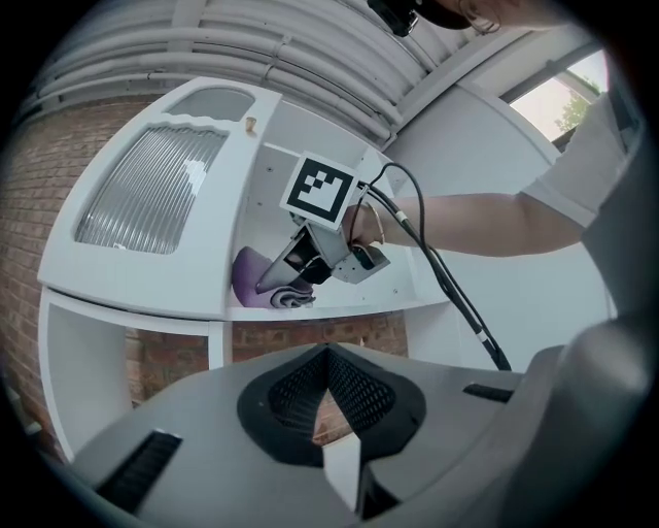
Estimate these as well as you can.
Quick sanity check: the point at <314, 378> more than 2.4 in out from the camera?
yes
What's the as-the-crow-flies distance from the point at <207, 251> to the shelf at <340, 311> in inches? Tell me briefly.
Around 7.6 in, point to point.
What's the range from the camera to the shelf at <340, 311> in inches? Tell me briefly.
Around 9.0 in.
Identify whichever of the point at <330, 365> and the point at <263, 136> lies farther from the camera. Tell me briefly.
Probably the point at <263, 136>.
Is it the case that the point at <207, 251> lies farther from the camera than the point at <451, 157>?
no
